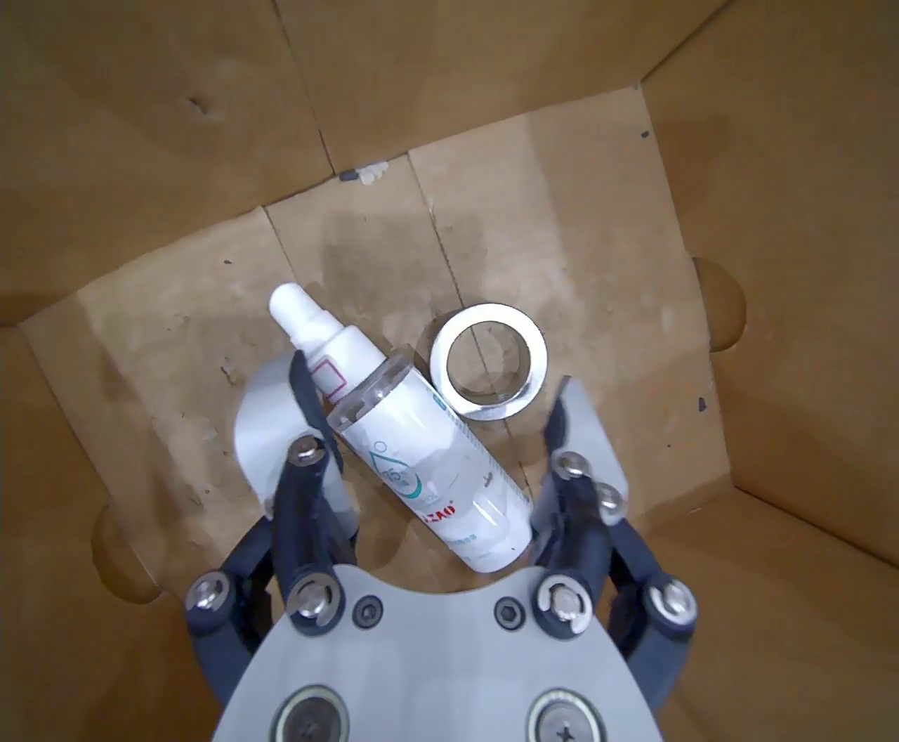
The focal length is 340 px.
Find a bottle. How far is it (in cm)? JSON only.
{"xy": [388, 413], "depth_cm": 11.3}
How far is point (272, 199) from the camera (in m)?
0.13
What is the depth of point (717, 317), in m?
0.16
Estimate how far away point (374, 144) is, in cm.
12.1
